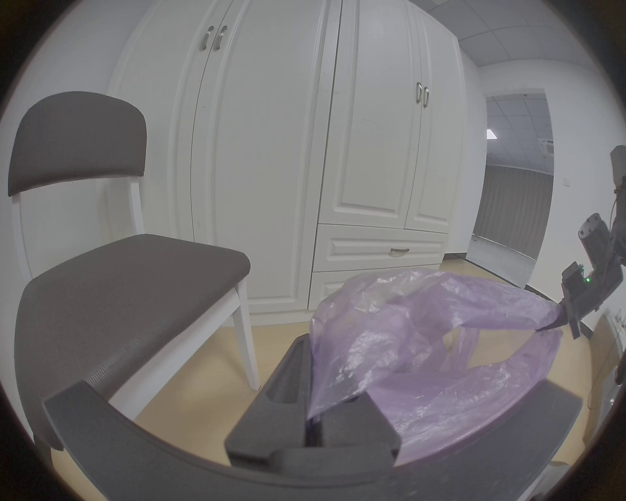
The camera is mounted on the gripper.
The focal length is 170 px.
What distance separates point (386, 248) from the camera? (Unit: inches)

approx. 26.9 in

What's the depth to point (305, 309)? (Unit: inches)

approx. 27.3 in

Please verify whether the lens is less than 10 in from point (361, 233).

no

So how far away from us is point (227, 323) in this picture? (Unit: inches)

approx. 24.7 in

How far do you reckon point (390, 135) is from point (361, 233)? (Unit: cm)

approx. 38.6 cm

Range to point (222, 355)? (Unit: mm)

approx. 502 mm

